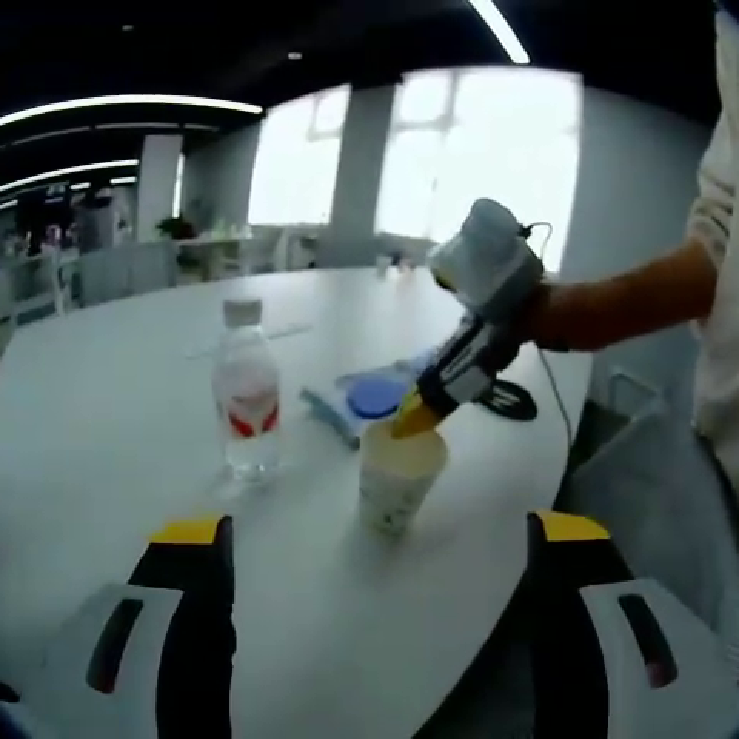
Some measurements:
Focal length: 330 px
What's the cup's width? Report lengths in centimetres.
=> 6 cm
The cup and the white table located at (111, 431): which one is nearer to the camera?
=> the cup
